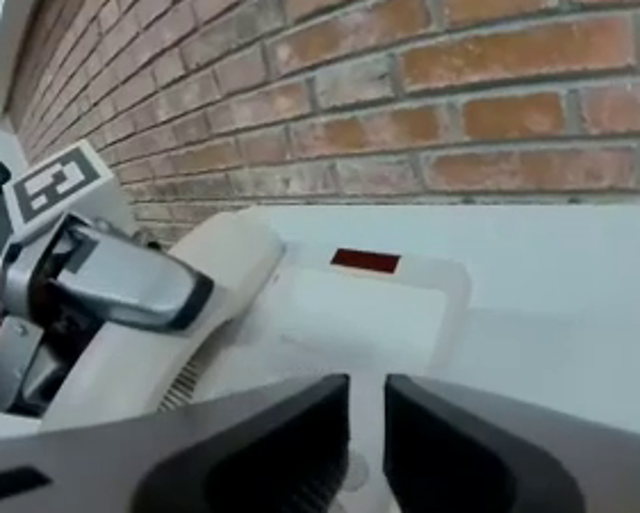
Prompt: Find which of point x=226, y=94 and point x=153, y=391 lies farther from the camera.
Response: Point x=226, y=94

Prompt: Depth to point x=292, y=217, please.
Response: 0.510 meters

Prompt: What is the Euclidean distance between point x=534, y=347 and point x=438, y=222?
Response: 0.184 meters

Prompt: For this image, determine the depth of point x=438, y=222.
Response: 0.360 meters

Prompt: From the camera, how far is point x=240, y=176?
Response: 0.588 meters

